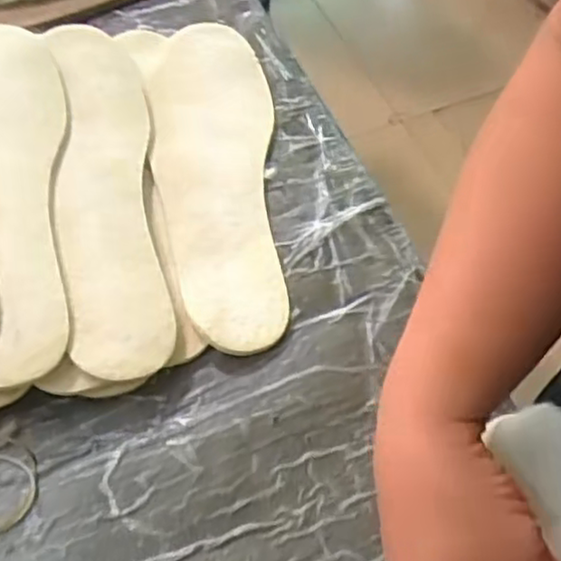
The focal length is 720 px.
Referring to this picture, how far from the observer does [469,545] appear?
0.945 feet

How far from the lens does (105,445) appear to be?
1.324 feet

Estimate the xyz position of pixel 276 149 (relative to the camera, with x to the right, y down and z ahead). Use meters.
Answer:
(-0.003, -0.093, 0.508)

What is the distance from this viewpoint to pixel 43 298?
1.331 ft

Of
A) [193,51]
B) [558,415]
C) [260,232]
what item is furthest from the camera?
[193,51]

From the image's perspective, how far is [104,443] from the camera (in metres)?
0.404

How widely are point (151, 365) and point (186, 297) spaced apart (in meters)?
0.048

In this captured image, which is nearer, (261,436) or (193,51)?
(261,436)

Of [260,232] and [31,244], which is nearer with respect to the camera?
[31,244]

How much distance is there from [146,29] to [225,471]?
354mm

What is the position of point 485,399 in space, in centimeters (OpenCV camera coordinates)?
(8.6, 5.0, 30.5)

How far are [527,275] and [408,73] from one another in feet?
4.854

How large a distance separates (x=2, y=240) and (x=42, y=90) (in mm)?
119

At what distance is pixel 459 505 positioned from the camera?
28.9cm

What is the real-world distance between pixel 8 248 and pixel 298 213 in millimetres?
184

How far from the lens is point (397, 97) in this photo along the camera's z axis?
161.5 cm

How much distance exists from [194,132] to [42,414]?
0.717 feet

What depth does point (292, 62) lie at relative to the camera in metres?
0.555

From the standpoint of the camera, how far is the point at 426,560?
29.0 centimetres

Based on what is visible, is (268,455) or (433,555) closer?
(433,555)

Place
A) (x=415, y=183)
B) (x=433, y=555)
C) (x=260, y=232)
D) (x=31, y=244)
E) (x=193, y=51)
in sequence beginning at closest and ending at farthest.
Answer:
(x=433, y=555)
(x=31, y=244)
(x=260, y=232)
(x=193, y=51)
(x=415, y=183)

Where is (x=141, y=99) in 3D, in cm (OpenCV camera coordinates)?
(-9.8, -12.7, 50.4)

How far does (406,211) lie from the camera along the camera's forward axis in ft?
5.433
